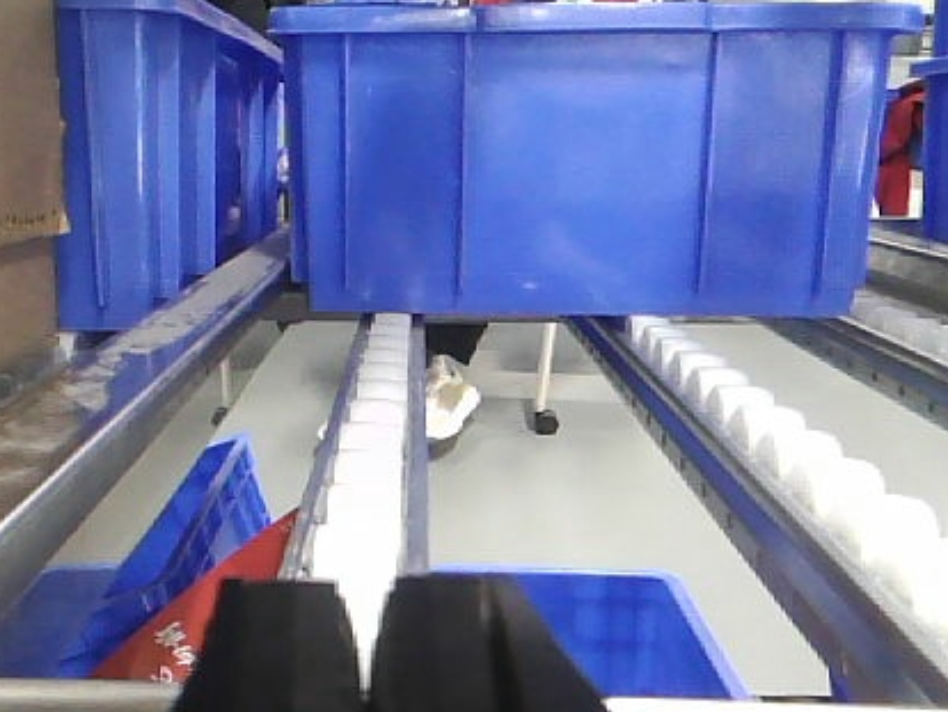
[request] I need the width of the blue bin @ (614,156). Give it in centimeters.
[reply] 17.2 cm
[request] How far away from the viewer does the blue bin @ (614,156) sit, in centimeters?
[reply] 64.1 cm
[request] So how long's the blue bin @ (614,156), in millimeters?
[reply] 327 mm
